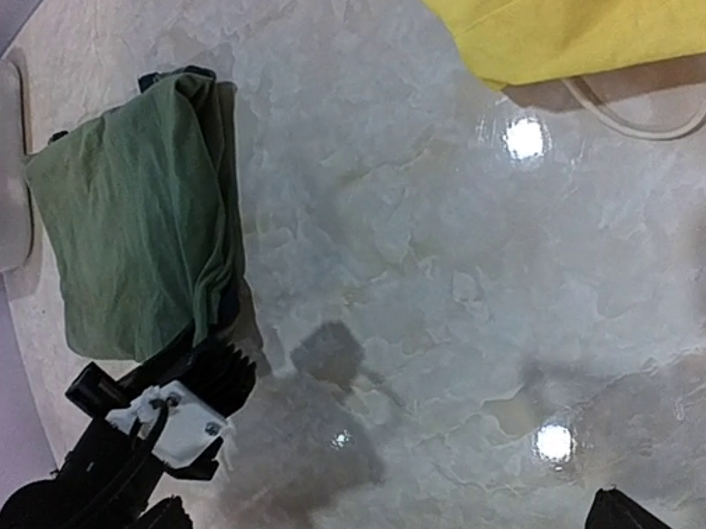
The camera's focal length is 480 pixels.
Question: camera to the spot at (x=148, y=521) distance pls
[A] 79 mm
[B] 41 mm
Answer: [A] 79 mm

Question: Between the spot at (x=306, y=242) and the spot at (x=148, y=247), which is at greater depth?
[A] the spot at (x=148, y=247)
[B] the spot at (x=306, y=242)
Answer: [A] the spot at (x=148, y=247)

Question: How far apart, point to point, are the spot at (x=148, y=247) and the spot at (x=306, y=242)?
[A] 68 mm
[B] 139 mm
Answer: [B] 139 mm

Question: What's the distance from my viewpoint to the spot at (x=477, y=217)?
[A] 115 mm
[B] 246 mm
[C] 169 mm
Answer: [B] 246 mm

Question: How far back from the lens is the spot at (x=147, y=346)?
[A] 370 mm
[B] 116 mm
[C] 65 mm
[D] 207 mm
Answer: [A] 370 mm

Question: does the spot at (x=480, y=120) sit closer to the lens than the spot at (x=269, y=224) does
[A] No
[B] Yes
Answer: [B] Yes

